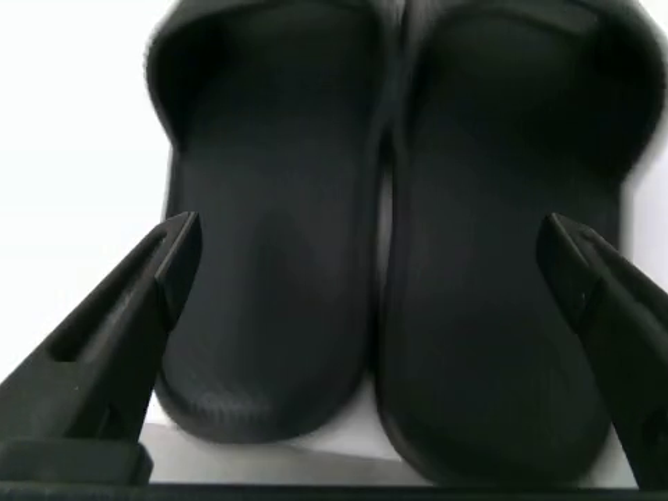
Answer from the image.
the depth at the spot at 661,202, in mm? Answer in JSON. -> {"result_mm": 173}
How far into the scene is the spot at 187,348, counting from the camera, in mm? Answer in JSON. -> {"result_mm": 144}
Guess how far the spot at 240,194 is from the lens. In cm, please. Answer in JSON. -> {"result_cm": 16.3}
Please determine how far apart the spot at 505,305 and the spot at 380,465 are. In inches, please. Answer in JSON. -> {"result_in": 2.6}
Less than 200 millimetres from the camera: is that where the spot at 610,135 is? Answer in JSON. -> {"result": true}
